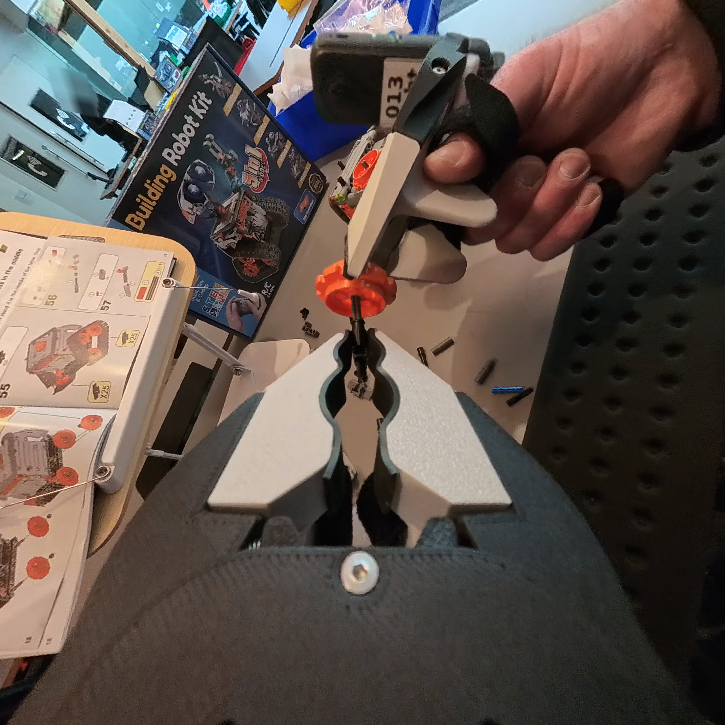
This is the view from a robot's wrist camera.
- How far away does the spot at pixel (221,68) sit from the point where this was shot (mm)? Just the number.
= 402
- Distance to the spot at pixel (13,349) exceeds distance to the spot at pixel (398,387) by how much (mm)? Just the number.
= 185
- Where along the depth axis is the spot at pixel (158,344), counting from the camera (mm)? Just the number.
= 301
- Tell me the distance between the camera and the spot at pixel (373,113). I need it in mm. Just the number.
= 208
- Not the pixel distance, the real one: how far is the spot at pixel (221,68) from the spot at pixel (13,349) (mm)? Just the number.
= 418
- Tell me whether the spot at pixel (75,474) is closer to the camera than the spot at pixel (341,687).
= no
- Next, the distance between the spot at pixel (75,474) and the spot at pixel (398,387). I need it in mm. Just the number.
= 295
